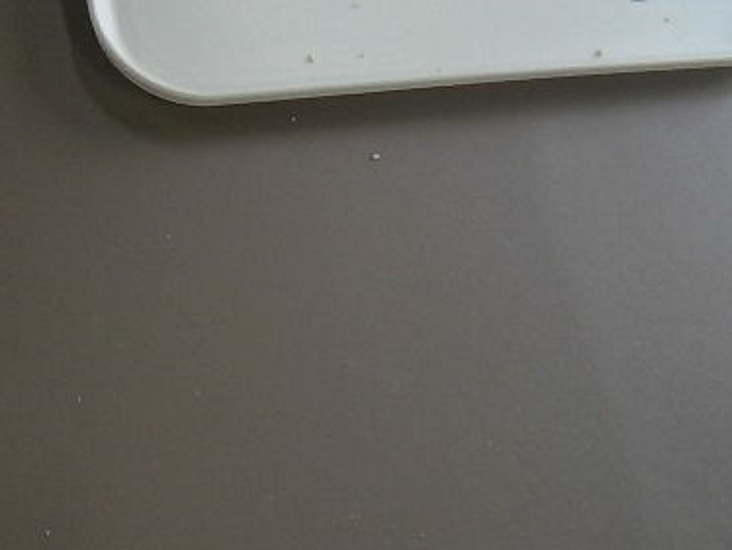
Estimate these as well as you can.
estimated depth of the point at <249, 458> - 28 centimetres.
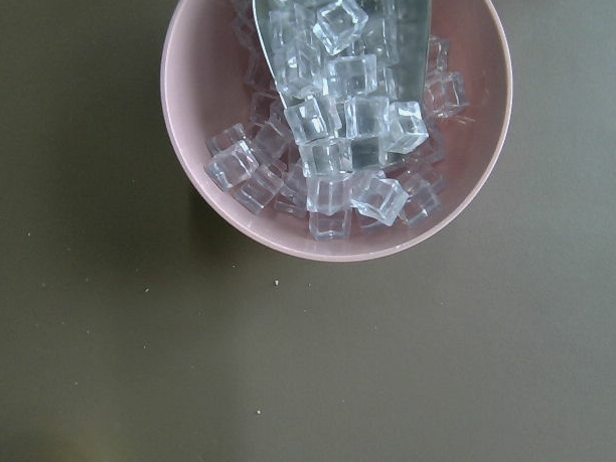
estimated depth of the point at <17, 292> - 35 centimetres.
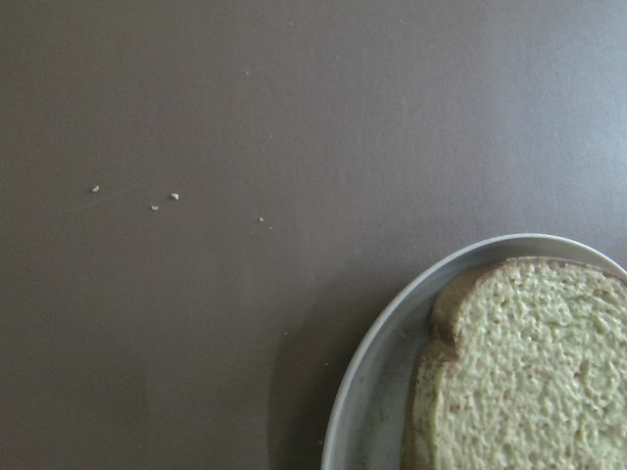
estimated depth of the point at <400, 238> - 21 centimetres.
